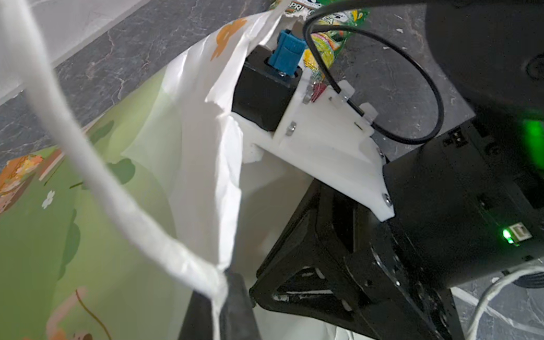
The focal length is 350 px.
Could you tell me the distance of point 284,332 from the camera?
280 millimetres

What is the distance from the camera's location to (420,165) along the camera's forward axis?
168 mm

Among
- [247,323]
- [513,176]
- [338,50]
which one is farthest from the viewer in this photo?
[338,50]

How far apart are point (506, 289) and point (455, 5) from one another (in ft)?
0.992

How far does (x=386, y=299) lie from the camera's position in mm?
156

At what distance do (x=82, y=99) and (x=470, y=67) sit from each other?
45.0 centimetres

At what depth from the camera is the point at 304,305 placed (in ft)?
0.697

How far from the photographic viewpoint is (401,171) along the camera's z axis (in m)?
0.172

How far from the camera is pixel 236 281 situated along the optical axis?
0.308ft

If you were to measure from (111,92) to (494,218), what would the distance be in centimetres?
42.1

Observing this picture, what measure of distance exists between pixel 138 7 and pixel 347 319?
1.784 feet

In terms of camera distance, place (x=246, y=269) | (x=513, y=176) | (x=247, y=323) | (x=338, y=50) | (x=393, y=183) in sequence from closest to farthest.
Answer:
(x=247, y=323), (x=513, y=176), (x=393, y=183), (x=246, y=269), (x=338, y=50)

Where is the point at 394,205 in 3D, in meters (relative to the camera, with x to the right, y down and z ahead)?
(0.053, 0.013, 0.171)

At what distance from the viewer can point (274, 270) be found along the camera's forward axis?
0.206 meters

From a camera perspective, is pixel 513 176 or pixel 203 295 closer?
pixel 203 295

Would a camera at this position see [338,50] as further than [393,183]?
Yes

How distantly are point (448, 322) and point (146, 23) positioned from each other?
51.8 cm

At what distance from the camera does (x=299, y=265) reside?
18.9 cm

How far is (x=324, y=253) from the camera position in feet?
0.571

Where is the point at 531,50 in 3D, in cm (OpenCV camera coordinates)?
(6.0, -2.7, 8.9)

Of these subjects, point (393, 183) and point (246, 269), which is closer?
point (393, 183)

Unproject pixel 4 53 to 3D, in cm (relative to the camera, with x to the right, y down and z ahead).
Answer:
(-36.3, -14.5, 41.2)

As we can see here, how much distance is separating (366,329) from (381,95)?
1.063ft
